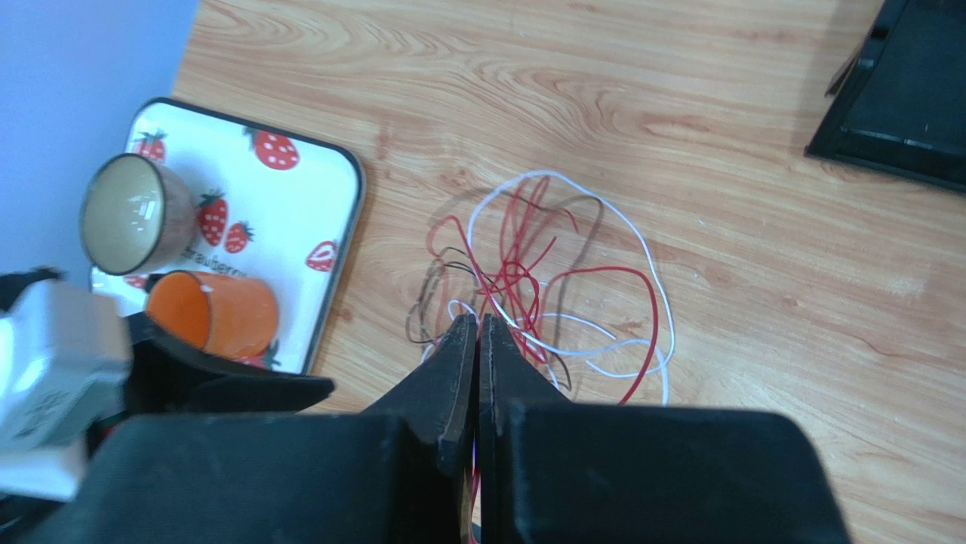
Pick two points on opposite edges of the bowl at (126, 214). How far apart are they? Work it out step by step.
Real span: about 13.1 cm
Edge pixels: (81, 214), (197, 214)
Span in pixels = 197 - 81 = 116 px
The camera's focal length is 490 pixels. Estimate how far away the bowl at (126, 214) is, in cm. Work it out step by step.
Distance from the camera = focal length * real span / span in pixels = 490 * 13.1 / 116 = 55.3 cm
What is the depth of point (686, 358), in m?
0.360
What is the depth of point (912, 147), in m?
0.284
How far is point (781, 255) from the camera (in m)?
0.342
